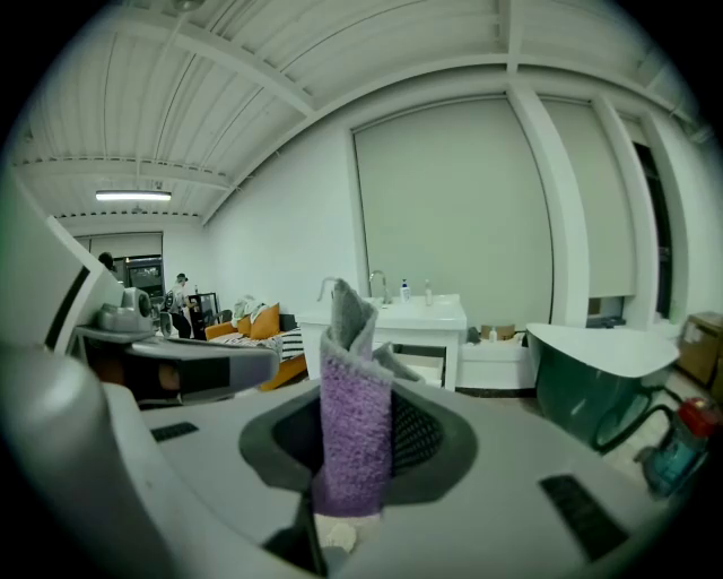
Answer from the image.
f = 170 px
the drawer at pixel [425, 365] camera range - 31.7 inches
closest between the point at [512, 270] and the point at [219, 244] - The point at [512, 270]
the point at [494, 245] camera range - 42.9 inches
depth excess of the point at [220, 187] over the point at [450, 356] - 48.8 inches
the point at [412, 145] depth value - 47.7 inches
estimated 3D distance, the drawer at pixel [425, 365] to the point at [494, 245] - 40.6 inches
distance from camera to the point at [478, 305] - 47.3 inches
